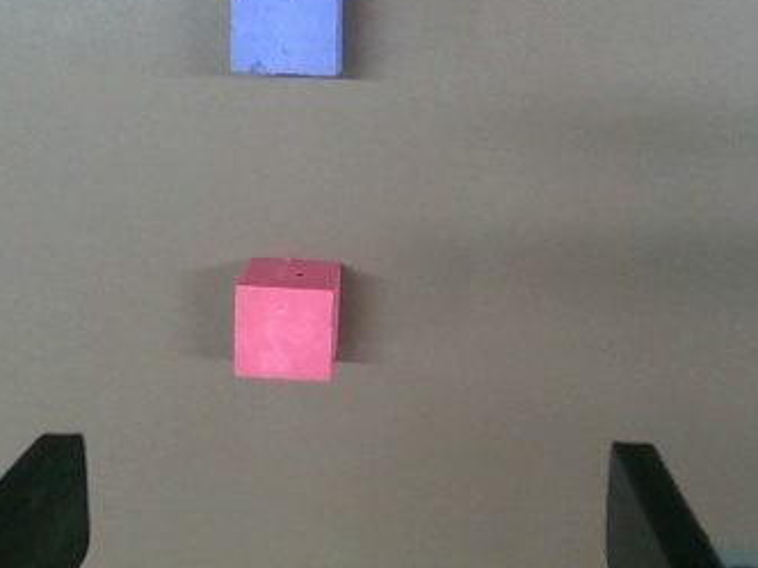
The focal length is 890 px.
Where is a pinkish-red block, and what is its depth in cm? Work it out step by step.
Position in the image: (288, 320)
Opposite edges: (287, 258), (287, 379)
Size in pixels = 379 - 258 = 121 px
Actual size ≈ 7.8 cm
Distance from the camera = focal length · actual size / size in pixels = 890 · 7.8 / 121 = 57.4 cm
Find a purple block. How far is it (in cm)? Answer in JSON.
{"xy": [284, 26], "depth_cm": 51.2}
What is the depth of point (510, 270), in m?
0.595
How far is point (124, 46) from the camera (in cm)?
56.9
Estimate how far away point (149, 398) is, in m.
0.608
